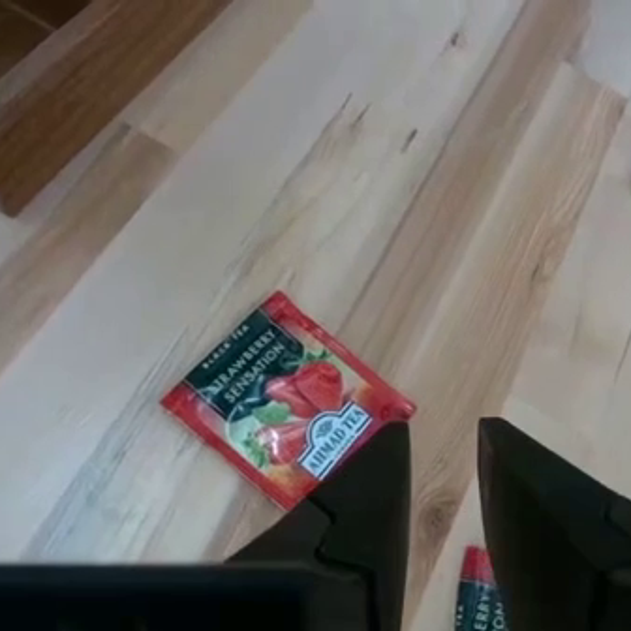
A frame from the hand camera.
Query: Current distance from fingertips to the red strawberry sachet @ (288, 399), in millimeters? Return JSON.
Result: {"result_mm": 138}
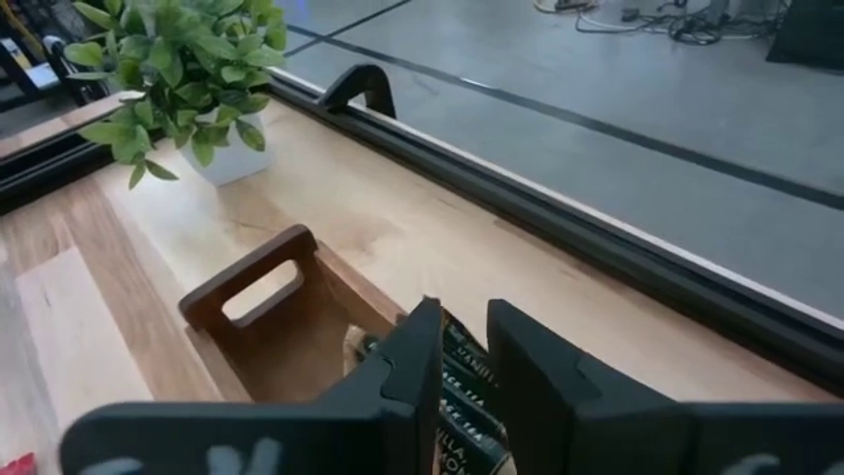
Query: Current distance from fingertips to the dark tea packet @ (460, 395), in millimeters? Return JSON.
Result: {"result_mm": 47}
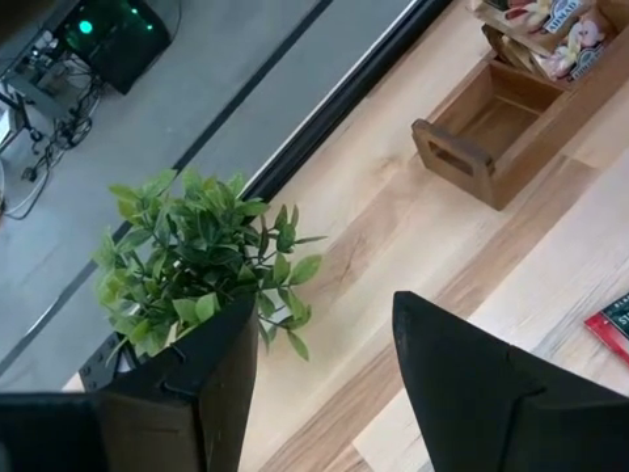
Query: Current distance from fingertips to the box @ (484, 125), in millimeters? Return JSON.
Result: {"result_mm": 312}
